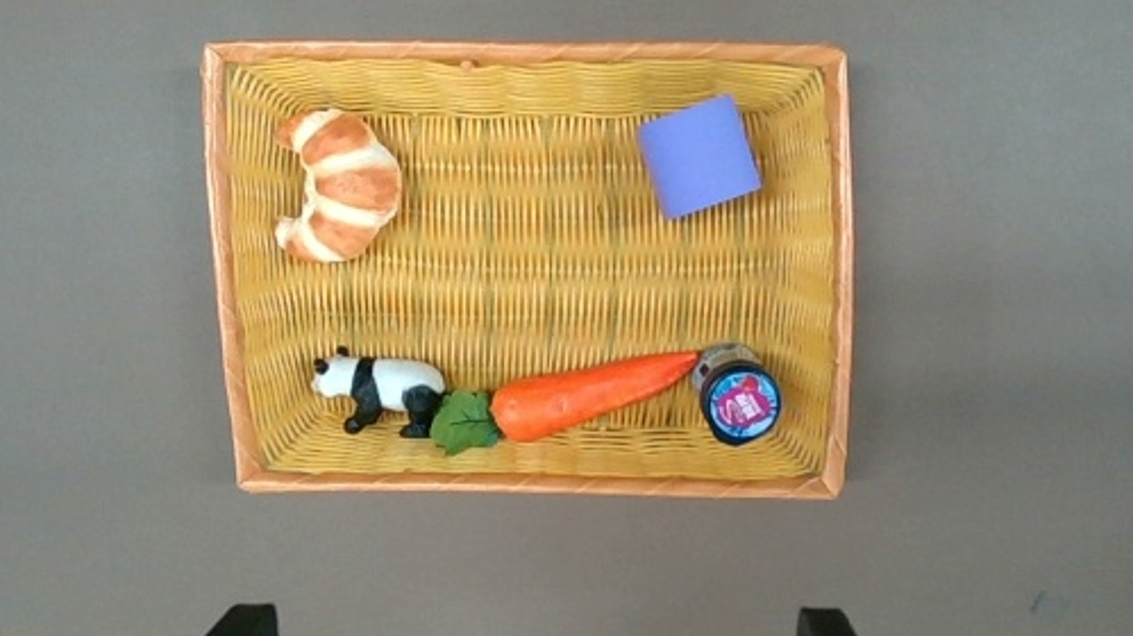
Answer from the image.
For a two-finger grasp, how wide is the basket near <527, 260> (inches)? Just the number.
11.0
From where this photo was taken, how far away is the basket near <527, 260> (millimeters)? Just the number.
610
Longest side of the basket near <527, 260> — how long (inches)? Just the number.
15.7
